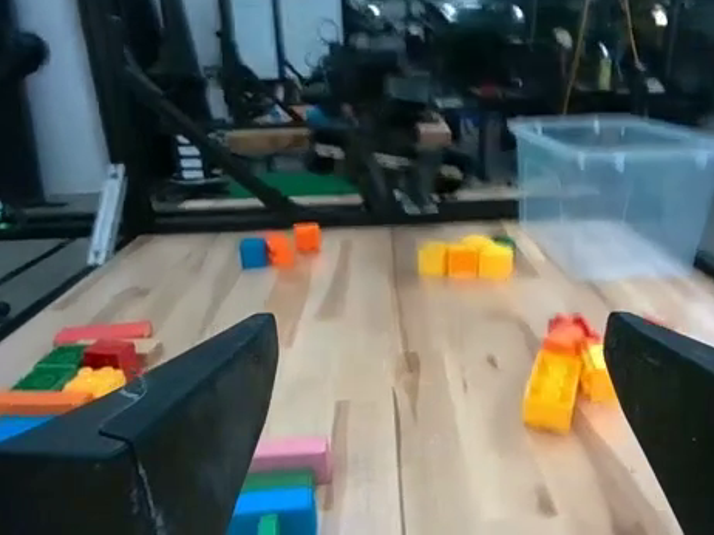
Operator: Suppose someone nudged the yellow block @ x=550, y=388 farther from the gripper. In the camera's view, would it shift left or right?
Robot: Right.
Operator: In a horizontally flipped copy of this image, which side of the yellow block @ x=550, y=388 would the green block @ x=292, y=478 be on, left or right?
Robot: Right.
